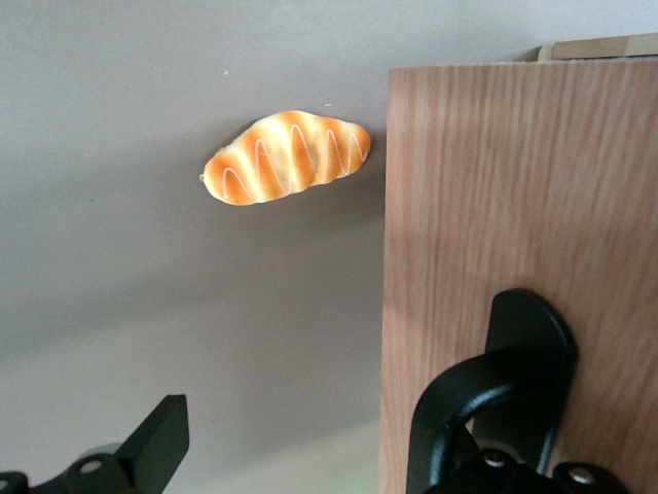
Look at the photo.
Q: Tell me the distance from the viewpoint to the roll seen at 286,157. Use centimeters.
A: Approximately 29.7 centimeters.
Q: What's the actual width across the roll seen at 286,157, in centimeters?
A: Looks like 6.2 centimeters.
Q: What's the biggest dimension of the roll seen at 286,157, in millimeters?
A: 135 millimeters, roughly.
